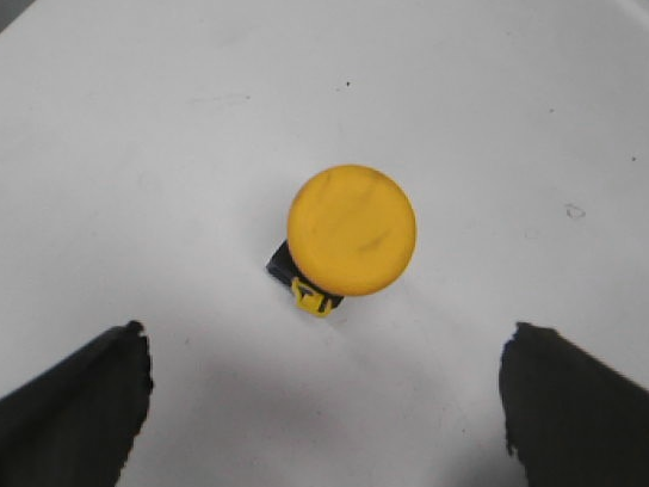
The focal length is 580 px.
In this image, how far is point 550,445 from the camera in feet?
0.327

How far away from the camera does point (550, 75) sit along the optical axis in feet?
0.881

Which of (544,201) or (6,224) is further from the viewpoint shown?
(544,201)

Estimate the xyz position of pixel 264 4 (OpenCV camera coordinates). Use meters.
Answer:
(-0.026, -0.104, 0.253)

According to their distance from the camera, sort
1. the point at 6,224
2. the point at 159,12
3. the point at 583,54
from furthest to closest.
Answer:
the point at 583,54, the point at 159,12, the point at 6,224

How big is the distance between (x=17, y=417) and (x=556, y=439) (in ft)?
0.267

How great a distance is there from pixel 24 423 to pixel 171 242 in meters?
0.159

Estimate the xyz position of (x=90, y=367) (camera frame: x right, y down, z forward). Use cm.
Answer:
(-3.8, 2.0, 9.5)

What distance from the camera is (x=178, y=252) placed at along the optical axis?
0.759 ft

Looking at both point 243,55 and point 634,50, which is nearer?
point 243,55

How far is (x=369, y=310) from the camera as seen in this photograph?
239mm

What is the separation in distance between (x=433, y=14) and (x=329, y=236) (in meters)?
0.150

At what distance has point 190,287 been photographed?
0.755ft

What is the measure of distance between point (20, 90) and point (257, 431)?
16.2 cm

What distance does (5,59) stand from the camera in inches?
9.14

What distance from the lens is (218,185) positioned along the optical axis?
0.781 ft

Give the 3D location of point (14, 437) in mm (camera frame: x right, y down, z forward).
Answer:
(-38, 23, 72)

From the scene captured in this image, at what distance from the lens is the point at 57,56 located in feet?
0.774

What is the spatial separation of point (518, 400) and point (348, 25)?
0.636ft

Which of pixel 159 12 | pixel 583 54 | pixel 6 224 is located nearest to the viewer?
pixel 6 224

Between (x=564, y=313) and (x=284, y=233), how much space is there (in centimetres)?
12.5

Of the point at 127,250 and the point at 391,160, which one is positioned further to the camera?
the point at 391,160

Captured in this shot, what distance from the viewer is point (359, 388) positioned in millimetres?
234
